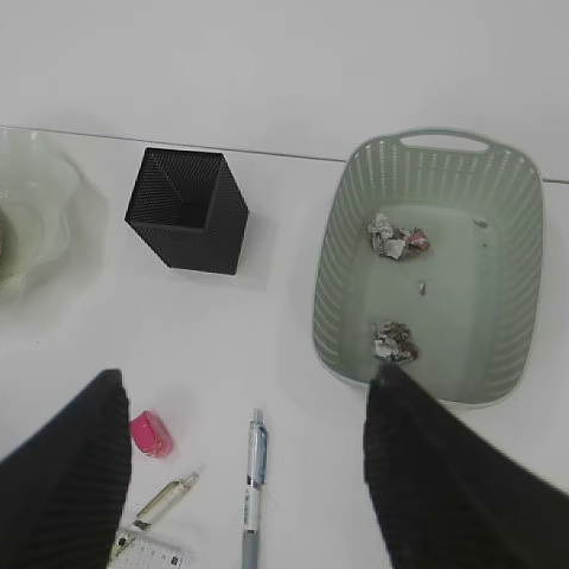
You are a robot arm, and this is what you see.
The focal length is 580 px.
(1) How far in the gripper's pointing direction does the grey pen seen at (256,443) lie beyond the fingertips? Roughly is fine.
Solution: 11in
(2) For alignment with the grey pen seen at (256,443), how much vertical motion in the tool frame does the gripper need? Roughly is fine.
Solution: 11in down
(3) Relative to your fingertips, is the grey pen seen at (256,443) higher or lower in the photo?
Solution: lower
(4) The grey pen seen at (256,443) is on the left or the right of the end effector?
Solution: right
